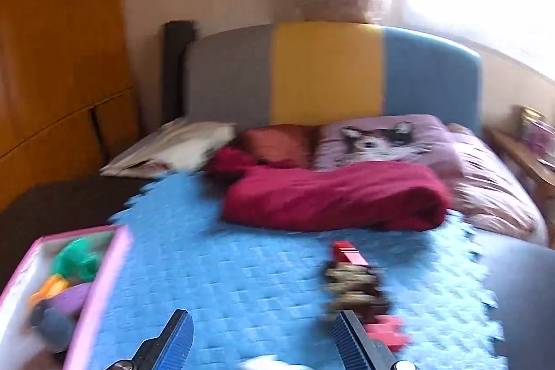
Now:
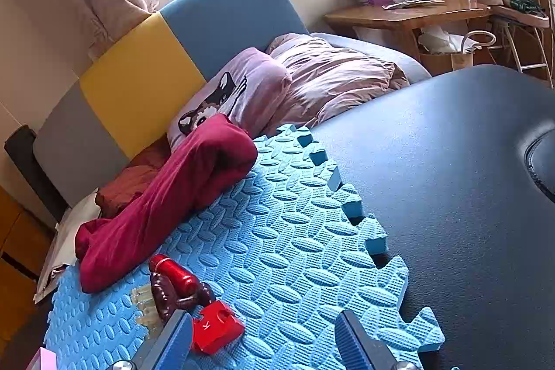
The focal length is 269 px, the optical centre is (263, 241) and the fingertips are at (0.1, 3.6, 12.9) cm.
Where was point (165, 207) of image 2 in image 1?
[368, 208]
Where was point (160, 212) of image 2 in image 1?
[359, 208]
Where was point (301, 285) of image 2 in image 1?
[446, 339]
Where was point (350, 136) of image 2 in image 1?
[499, 257]
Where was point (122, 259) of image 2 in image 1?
[288, 214]
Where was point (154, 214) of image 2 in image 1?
[352, 205]
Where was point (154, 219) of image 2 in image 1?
[348, 208]
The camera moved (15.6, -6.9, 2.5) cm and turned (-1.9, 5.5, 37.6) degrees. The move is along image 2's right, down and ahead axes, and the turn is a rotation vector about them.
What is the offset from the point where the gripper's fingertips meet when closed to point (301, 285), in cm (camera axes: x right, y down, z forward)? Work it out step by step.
Same point in image 1: (446, 339)
Lens distortion: too large to triangulate
Depth by eye: about 20.5 cm
Right of the camera = (x - centre x) * depth / focal length = (301 - 263) * 20.5 / 269 = 2.9 cm
Down from the camera = (y - centre y) * depth / focal length = (285 - 241) * 20.5 / 269 = 3.4 cm
From the fingertips = (right, down, depth) - fingertips = (2.9, 3.4, 20.5) - (0.1, 3.6, 12.9) = (2.8, -0.2, 7.6) cm
Between the fingers? no
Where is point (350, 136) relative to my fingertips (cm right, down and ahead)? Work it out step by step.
Same point in image 1: (499, 257)
Lens distortion: too large to triangulate
Depth by eye: about 30.3 cm
Right of the camera: about 10.9 cm
Down from the camera: about -13.0 cm
From the fingertips = (right, down, depth) - fingertips = (10.9, -13.0, 30.3) - (0.1, 3.6, 12.9) = (10.8, -16.6, 17.4) cm
Between the fingers? no
